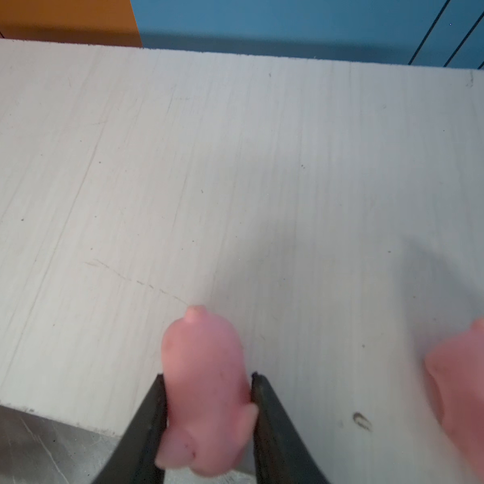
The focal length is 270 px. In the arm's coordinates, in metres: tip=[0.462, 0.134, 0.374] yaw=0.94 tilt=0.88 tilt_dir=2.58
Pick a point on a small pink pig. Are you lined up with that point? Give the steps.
Small pink pig: at (200, 348)
Where the gripper would land if lowered straight down: (207, 389)
Gap right in the image: about -0.001 m
Gap up in the image: about 0.012 m
Image right, in the arm's axes = (cos(yaw), sin(yaw)) = (cos(0.94), sin(0.94)) = (0.590, 0.808)
Image up, in the arm's axes = (-sin(yaw), cos(yaw)) = (-0.808, 0.590)
Move = gap right * image right + gap up * image up = -0.001 * (0.590, 0.808) + 0.012 * (-0.808, 0.590) = (-0.010, 0.006) m
Goal = tip + move = (0.462, 0.134) + (-0.010, 0.006) = (0.452, 0.140) m
Length of the move = sqrt((-0.010)^2 + 0.006^2) = 0.012 m
Lined up (within 0.02 m)? 0.012 < 0.02, so yes
